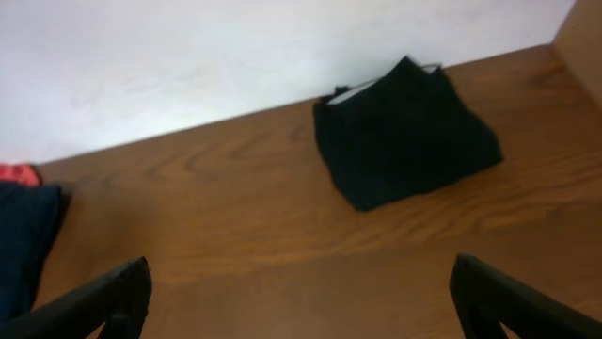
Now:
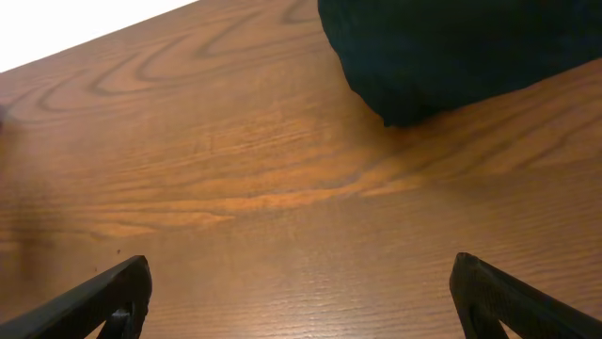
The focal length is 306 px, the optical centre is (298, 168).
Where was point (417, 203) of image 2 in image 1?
[375, 259]
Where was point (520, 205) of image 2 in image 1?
[432, 260]
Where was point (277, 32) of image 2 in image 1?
[286, 146]
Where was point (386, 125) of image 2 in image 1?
[356, 210]
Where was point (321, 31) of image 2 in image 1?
[315, 148]
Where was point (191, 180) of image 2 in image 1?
[228, 243]
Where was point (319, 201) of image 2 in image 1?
[315, 257]
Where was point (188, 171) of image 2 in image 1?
[225, 237]
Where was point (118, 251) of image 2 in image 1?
[172, 294]
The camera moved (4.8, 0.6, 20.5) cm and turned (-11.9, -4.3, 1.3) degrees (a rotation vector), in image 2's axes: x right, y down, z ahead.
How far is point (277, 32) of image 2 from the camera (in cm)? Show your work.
In image 1: (286, 146)
Lens distortion: small
Without the rotation = (286, 146) rotated by (11.9, 4.3, -1.3) degrees = (308, 80)
Parallax in y = 80 - 32 = 48 px
Pixels from centre = 80 - 168 = -88 px
Depth = (focal length * move down - pixels from centre * move ahead) / parallax = (306 * 0.6 - (-88) * 20.5) / 48 = (183.6 - (-1804)) / 48 = 1987.6 / 48 = 41.4 cm
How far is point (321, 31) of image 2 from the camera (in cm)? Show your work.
In image 1: (315, 148)
Lens distortion: small
Without the rotation = (315, 148) rotated by (11.9, 4.3, -1.3) degrees = (338, 81)
Parallax in y = 81 - 31 = 50 px
Pixels from centre = 81 - 168 = -87 px
Depth = (focal length * move down - pixels from centre * move ahead) / parallax = (306 * 0.6 - (-87) * 20.5) / 50 = (183.6 - (-1783.5)) / 50 = 1967.1 / 50 = 39.3 cm
